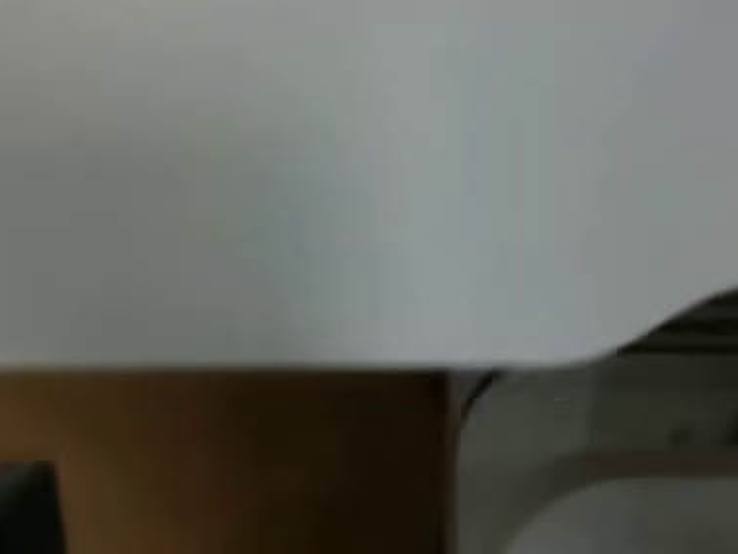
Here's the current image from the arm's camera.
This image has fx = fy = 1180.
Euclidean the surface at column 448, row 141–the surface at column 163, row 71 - 7.7 cm
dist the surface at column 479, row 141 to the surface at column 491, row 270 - 3.7 cm
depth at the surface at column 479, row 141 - 31.8 cm
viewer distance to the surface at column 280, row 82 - 31.5 cm
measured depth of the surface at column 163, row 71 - 31.5 cm
